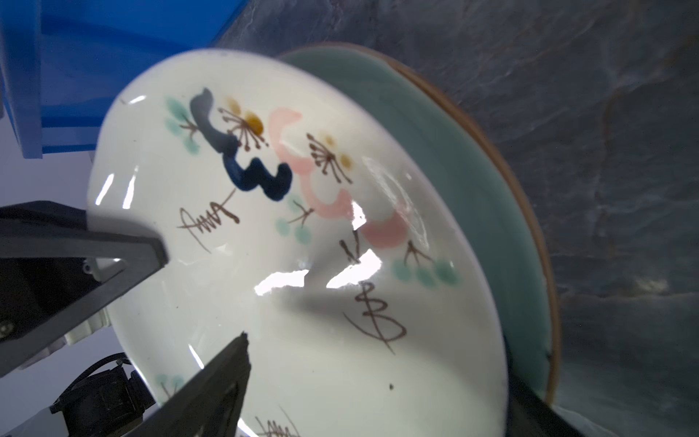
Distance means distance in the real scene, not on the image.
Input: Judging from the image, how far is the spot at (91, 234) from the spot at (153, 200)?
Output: 3.1 cm
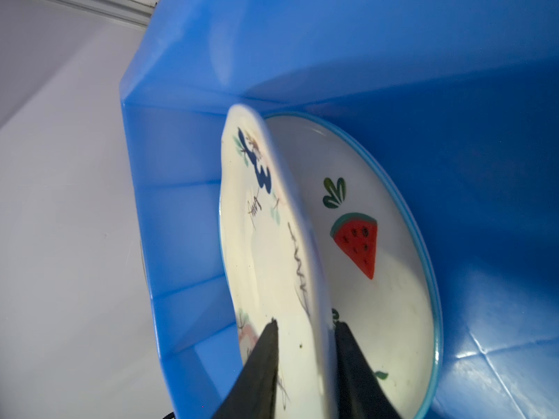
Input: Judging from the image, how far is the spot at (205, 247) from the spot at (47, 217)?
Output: 47.7 cm
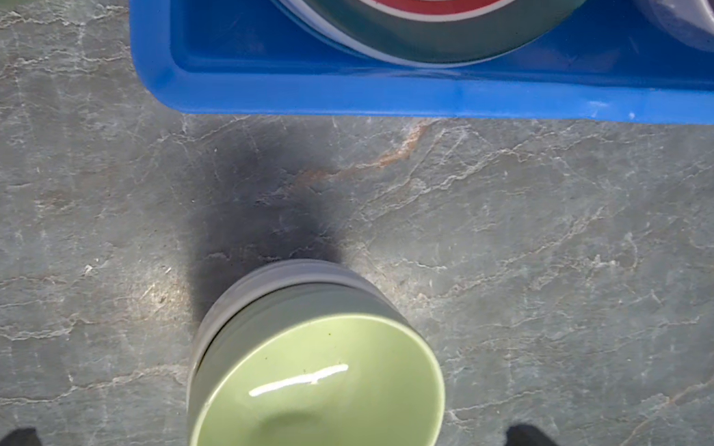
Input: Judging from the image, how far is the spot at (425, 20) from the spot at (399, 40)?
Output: 1.8 cm
